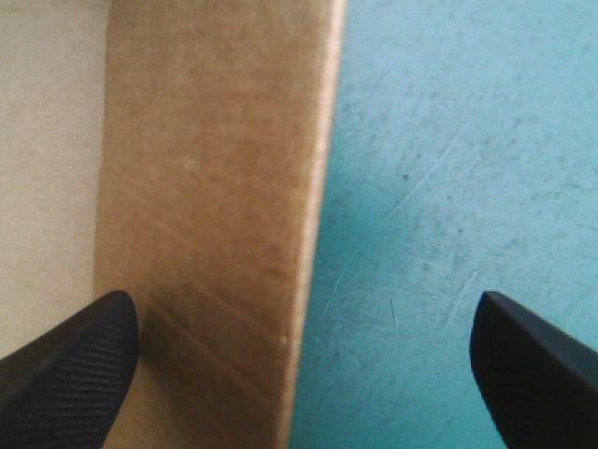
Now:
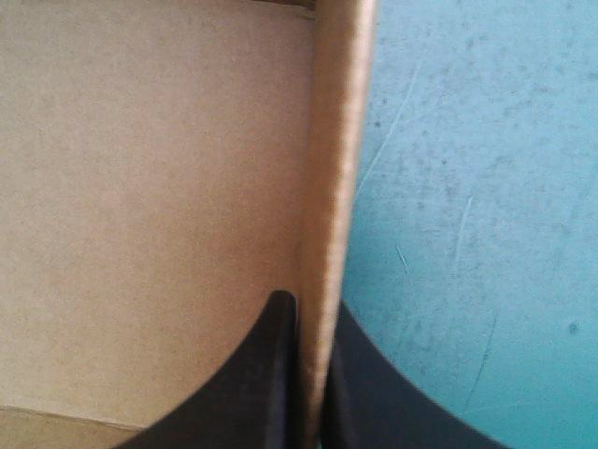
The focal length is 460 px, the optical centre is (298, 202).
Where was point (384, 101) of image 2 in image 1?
[418, 156]
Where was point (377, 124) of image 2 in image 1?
[405, 177]
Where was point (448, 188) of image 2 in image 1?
[457, 256]
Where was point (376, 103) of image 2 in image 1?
[409, 156]
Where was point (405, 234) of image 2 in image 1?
[404, 290]
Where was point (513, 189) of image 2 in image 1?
[518, 273]
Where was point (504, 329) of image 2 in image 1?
[472, 402]
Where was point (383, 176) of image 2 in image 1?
[397, 229]
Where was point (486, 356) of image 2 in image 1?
[448, 423]
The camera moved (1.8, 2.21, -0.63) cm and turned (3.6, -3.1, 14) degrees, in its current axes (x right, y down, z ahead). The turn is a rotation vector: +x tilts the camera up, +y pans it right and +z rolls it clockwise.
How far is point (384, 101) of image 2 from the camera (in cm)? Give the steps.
Match in image 1: (418, 156)
Lens distortion: small
Corrected for the turn = (418, 156) rotated by (-3.6, 3.1, -14) degrees = (432, 153)
Disparity in y = 153 - 101 = 52 px
Pixels from centre = 153 - 202 = -49 px
Depth = (focal length * move down - pixels from centre * move ahead) / disparity = (460 * 2.21 - (-49) * (-0.63)) / 52 = (1016.6 - 30.87) / 52 = 985.73 / 52 = 19.0 cm
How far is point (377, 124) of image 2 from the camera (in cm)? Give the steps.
Match in image 1: (405, 177)
Lens distortion: small
Corrected for the turn = (405, 177) rotated by (-3.6, 3.1, -14) degrees = (425, 177)
Disparity in y = 177 - 124 = 53 px
Pixels from centre = 177 - 202 = -25 px
Depth = (focal length * move down - pixels from centre * move ahead) / disparity = (460 * 2.21 - (-25) * (-0.63)) / 53 = (1016.6 - 15.75) / 53 = 1000.85 / 53 = 18.9 cm
